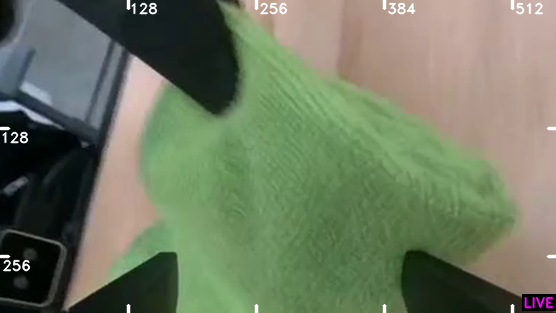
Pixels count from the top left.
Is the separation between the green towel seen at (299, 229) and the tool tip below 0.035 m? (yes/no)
Yes.
